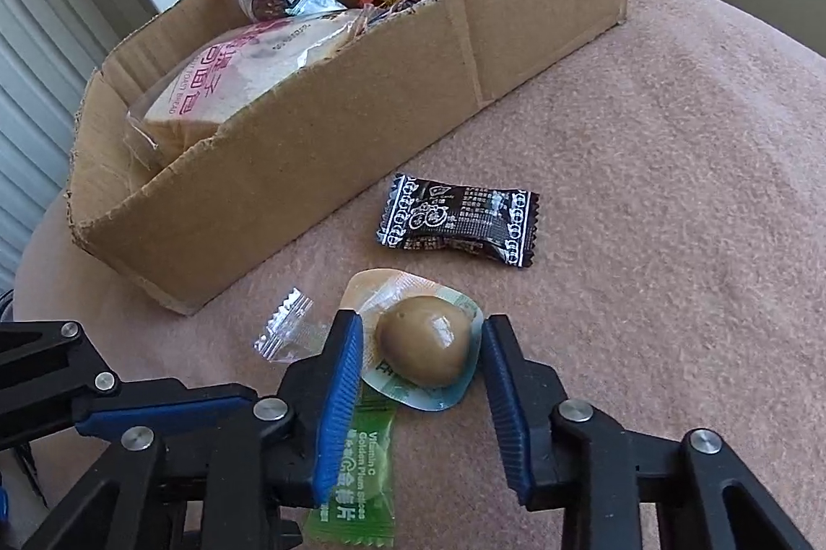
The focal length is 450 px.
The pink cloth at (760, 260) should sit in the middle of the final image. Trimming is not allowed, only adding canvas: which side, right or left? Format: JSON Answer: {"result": "right"}
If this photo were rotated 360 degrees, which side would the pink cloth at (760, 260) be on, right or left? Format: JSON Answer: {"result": "right"}
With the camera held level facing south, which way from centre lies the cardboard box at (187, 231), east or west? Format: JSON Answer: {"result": "east"}
